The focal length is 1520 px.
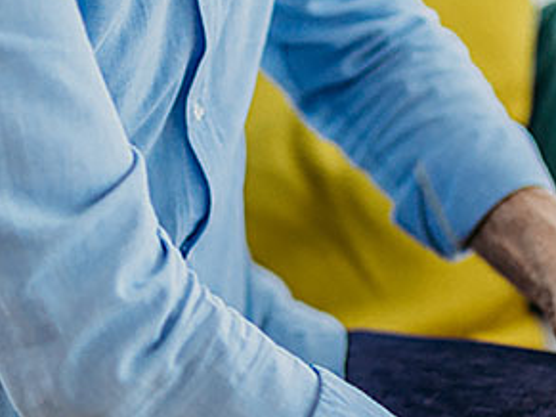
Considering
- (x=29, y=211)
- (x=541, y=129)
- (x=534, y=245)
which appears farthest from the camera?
(x=541, y=129)

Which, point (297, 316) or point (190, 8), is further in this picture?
point (297, 316)

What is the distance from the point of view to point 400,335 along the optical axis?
124 centimetres

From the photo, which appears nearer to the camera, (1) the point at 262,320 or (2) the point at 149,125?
(2) the point at 149,125

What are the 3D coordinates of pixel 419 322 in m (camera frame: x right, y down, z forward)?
(0.13, 0.11, 1.44)

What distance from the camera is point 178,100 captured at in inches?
39.6

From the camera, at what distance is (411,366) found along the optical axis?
1.17 m

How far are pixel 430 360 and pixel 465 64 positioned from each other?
262 millimetres

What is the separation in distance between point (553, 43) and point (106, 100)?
0.83 metres

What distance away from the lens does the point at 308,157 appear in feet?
4.74

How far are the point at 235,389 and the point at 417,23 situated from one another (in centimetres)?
52

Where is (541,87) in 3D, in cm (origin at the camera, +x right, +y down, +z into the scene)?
(27, -13, 157)

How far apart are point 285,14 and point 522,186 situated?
242 millimetres

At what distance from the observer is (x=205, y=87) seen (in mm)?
1023

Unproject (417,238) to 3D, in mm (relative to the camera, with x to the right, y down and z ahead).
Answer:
(117, 25, 1273)

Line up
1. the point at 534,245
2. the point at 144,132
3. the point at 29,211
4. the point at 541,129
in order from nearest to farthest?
the point at 29,211 → the point at 144,132 → the point at 534,245 → the point at 541,129

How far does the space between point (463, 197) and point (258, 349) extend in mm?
420

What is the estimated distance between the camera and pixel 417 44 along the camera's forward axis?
1247 millimetres

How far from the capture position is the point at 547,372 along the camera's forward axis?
111 centimetres

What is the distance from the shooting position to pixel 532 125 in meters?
1.57

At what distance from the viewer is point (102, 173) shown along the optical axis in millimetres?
814

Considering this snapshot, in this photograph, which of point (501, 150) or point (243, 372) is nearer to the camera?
point (243, 372)

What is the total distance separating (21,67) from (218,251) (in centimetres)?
33
